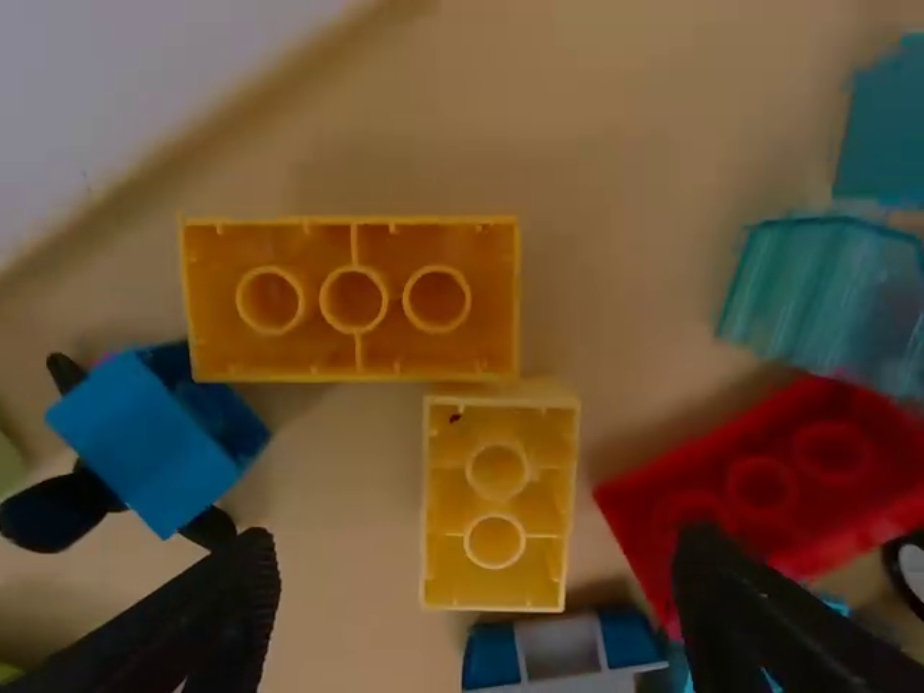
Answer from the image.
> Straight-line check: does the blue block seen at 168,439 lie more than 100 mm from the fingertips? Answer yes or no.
no
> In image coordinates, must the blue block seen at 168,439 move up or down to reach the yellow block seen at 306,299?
up
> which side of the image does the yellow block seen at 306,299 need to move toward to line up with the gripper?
right
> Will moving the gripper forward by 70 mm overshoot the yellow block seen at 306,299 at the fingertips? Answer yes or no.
yes
